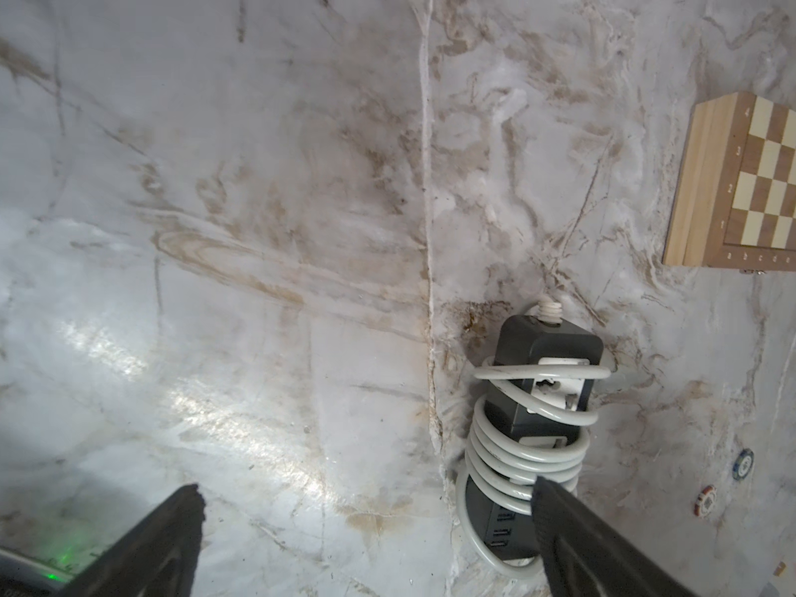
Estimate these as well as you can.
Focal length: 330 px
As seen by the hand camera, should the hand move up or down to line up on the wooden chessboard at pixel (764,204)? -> up
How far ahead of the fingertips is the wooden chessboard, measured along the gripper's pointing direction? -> 232mm
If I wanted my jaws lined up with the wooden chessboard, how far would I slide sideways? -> right by 339mm
